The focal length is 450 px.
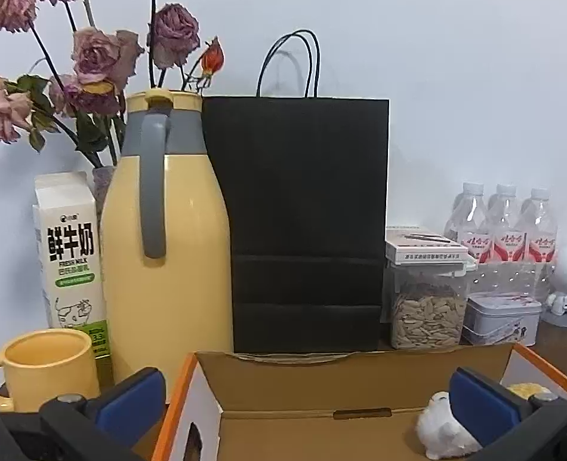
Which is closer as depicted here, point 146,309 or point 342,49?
point 146,309

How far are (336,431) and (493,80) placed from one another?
57.2 cm

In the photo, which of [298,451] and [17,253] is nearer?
[298,451]

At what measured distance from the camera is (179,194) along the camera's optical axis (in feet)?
1.32

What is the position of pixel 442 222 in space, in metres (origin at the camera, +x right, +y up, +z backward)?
(0.246, 0.015, -0.662)

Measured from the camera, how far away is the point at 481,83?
629 mm

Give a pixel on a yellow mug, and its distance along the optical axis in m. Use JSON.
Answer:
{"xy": [42, 371], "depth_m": 0.328}

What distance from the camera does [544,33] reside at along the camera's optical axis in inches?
24.21

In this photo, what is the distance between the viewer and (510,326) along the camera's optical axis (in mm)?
546

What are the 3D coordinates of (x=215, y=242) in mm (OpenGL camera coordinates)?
(-66, -11, -427)

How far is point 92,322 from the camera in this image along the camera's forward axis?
0.50 m

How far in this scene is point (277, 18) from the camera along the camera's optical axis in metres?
0.61

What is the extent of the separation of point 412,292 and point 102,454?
0.52 metres

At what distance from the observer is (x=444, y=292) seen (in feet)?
1.78

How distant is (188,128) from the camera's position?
1.373 ft

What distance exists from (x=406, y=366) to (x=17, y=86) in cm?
51.0

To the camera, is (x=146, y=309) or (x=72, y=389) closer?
(x=72, y=389)

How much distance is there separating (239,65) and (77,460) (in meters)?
0.62
